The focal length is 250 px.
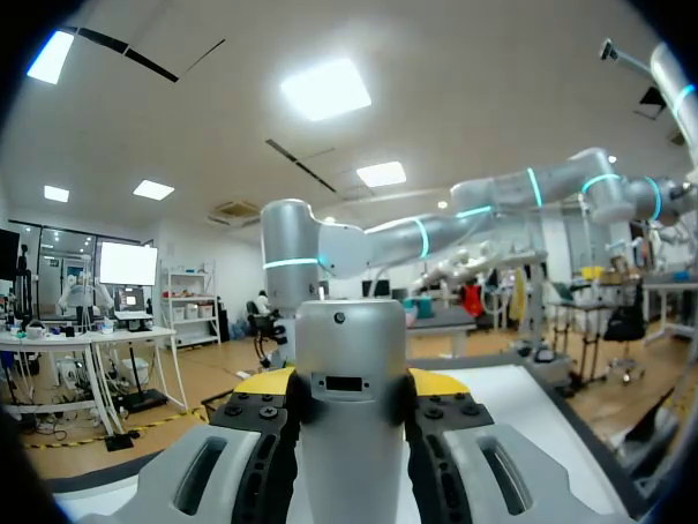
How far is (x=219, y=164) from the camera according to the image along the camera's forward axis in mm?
2606

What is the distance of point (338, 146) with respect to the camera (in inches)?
103.18

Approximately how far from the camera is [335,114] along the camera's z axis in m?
2.06

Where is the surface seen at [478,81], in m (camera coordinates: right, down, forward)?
(1.103, -1.582, 1.466)

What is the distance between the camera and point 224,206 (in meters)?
3.91

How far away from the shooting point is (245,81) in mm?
1451

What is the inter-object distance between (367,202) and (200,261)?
11.962 feet

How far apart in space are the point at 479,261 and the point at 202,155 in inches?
119.02

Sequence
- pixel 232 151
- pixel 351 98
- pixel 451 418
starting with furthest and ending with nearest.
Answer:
pixel 232 151 → pixel 351 98 → pixel 451 418

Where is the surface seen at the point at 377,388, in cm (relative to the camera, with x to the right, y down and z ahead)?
(1.1, 5.0, 8.6)

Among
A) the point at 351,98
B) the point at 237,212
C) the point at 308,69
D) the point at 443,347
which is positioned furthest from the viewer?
the point at 237,212

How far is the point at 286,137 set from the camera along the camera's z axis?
7.705 ft

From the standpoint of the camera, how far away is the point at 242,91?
5.120ft

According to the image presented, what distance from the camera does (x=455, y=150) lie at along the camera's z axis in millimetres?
2673

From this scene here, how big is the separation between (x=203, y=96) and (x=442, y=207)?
4.36 metres

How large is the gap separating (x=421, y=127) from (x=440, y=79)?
74.2 centimetres

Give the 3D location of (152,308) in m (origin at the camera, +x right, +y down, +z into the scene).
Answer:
(-3.937, 0.910, 3.667)

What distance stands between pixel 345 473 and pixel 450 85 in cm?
240.7

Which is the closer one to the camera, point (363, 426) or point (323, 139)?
point (363, 426)

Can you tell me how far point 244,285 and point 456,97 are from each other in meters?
5.42

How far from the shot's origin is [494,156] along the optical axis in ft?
8.82

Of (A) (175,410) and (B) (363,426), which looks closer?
(B) (363,426)

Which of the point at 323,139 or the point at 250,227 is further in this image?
the point at 250,227
